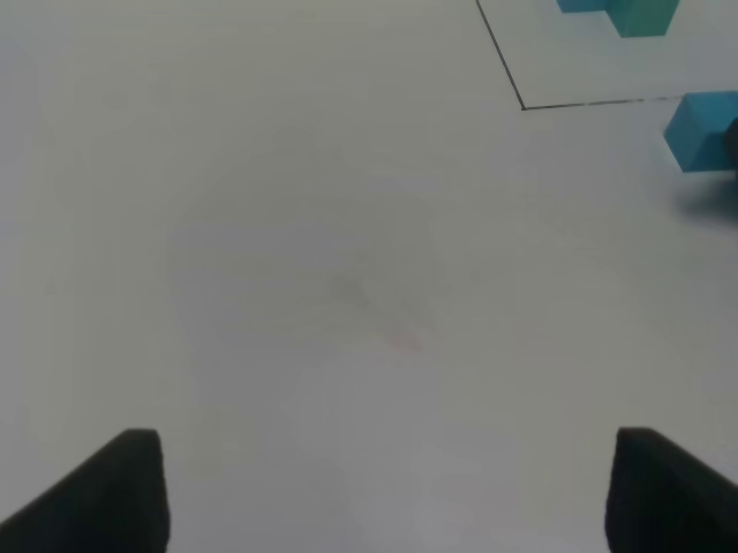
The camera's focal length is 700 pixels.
What forward distance along the gripper's pointing direction separates the fingertips from the blue cube @ (703,129)?
Answer: The blue cube @ (703,129): 15.1 inches.
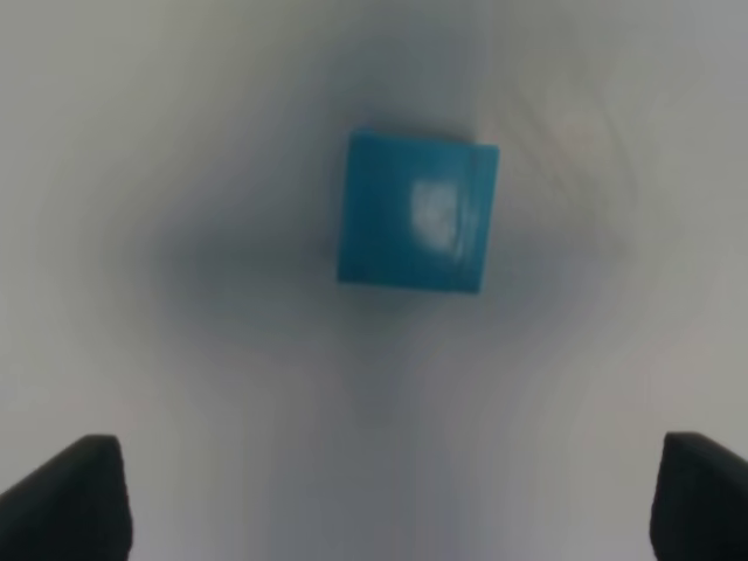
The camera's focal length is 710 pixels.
What forward distance along the gripper's pointing direction separates the fingertips from the cube @ (417,212)?
Answer: The cube @ (417,212): 3.3 inches.
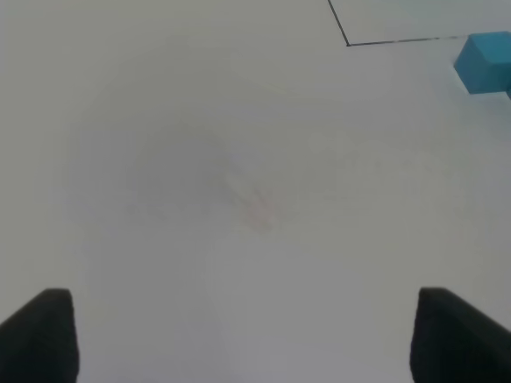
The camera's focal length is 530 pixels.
What forward distance along the gripper's pointing direction separates the fingertips from the sky-blue cube @ (485,60)?
Answer: The sky-blue cube @ (485,60): 15.2 inches.
